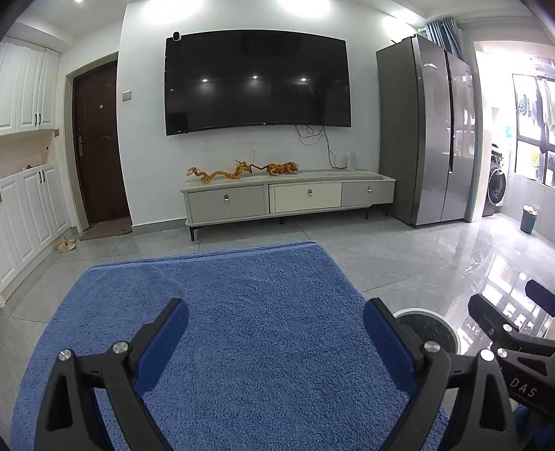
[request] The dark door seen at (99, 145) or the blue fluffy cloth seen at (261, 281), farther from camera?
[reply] the dark door
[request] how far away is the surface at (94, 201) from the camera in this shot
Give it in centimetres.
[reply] 203.9 cm
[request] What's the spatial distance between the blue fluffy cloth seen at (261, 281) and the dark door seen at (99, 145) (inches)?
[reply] 105.6 in
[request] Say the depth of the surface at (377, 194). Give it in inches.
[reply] 73.8 in
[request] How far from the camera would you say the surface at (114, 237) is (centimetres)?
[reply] 173.8 cm
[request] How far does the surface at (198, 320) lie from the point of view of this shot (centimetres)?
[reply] 30.3 cm
